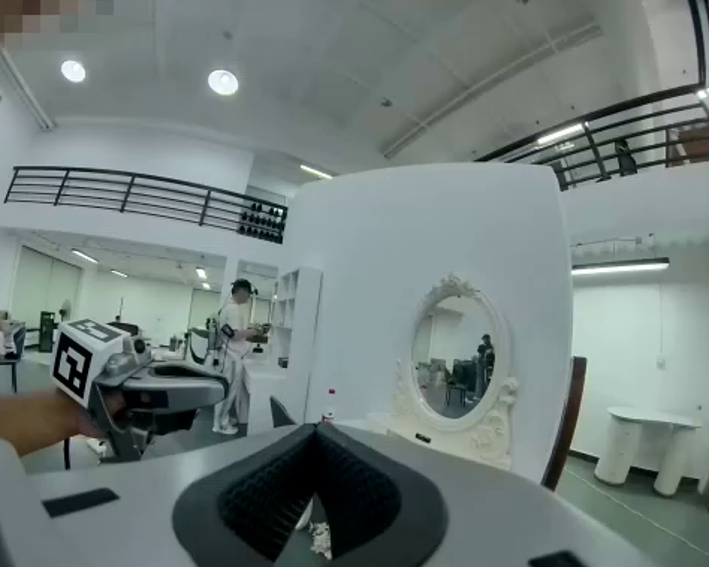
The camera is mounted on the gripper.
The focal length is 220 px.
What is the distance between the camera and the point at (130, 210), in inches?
113.9
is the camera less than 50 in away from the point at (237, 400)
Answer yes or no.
no
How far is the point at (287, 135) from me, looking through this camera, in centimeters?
457.6
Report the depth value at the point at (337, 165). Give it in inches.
205.2
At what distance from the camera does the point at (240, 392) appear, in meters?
2.200
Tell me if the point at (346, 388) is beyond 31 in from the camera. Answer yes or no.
yes
